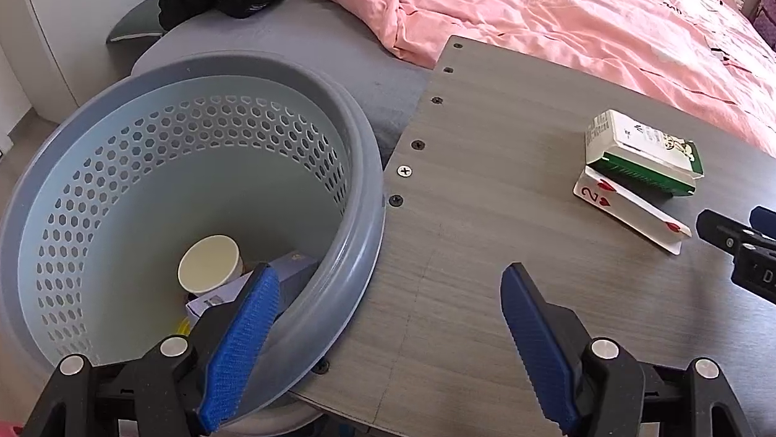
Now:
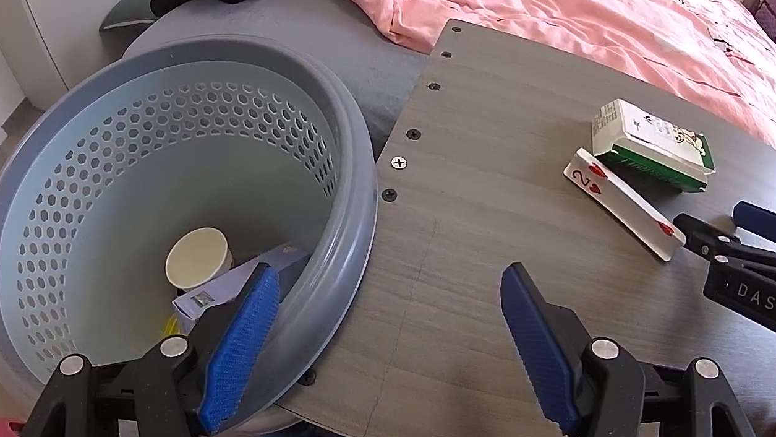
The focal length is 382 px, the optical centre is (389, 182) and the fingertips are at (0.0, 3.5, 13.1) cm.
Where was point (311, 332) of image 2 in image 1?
[319, 331]
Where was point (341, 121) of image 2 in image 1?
[351, 132]
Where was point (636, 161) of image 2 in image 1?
[627, 167]
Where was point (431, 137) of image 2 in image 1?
[434, 147]
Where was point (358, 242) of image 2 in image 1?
[368, 242]
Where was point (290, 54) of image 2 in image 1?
[299, 68]
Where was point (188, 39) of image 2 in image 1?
[200, 55]
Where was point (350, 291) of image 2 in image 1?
[360, 288]
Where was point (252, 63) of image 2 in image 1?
[263, 77]
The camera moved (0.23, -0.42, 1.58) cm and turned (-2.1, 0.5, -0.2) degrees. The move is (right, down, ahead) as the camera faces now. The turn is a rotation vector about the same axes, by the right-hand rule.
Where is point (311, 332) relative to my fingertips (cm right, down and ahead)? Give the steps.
Same point in image 1: (319, 331)
Lens distortion: too large to triangulate
Depth by eye: about 12.5 cm
Right of the camera: about -2.8 cm
Down from the camera: about 5.3 cm
From the fingertips = (right, down, depth) - fingertips = (-2.8, 5.3, 12.5) - (0.0, 3.5, 13.1) = (-2.8, 1.8, -0.6) cm
If I closed now, would that point be between the fingertips? maybe
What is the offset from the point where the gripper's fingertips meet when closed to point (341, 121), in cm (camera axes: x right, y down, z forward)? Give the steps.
Same point in image 1: (351, 132)
Lens distortion: small
Corrected for the turn = (351, 132) rotated by (2.1, -0.5, 0.2) degrees = (348, 117)
Shift in x = 348 - 341 = 7 px, too small to triangulate
Depth by eye: about 18.2 cm
Right of the camera = (x - centre x) * depth / focal length = (341 - 389) * 18.2 / 382 = -2.3 cm
Down from the camera = (y - centre y) * depth / focal length = (121 - 182) * 18.2 / 382 = -2.9 cm
From the fingertips = (right, down, depth) - fingertips = (-2.3, -2.9, 18.2) - (0.0, 3.5, 13.1) = (-2.3, -6.4, 5.1) cm
If I closed now, would that point be between the fingertips? no
